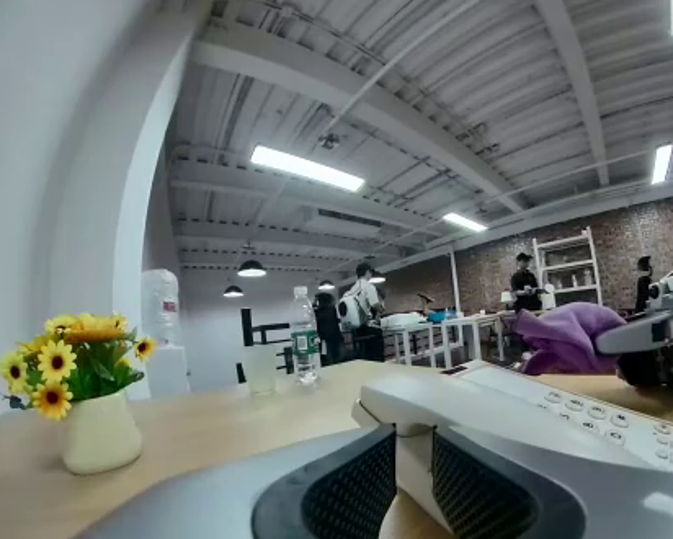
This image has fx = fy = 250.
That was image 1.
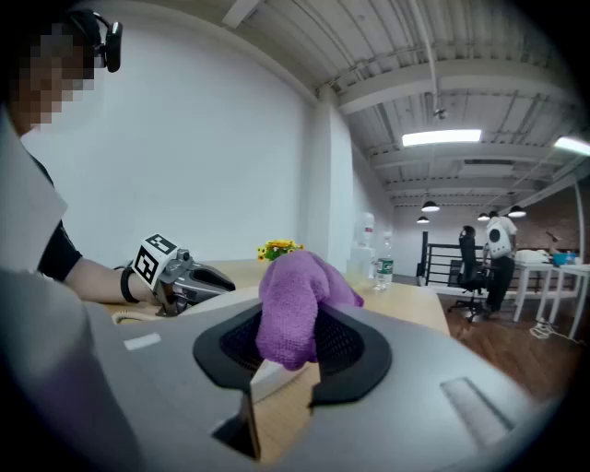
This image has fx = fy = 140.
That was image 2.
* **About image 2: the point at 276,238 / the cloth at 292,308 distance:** 42 inches
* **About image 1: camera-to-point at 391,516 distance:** 5 inches
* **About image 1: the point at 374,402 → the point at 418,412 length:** 2 inches
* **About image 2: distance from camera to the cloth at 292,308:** 3 inches
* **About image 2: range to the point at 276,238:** 44 inches
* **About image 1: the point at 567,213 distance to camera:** 117 inches
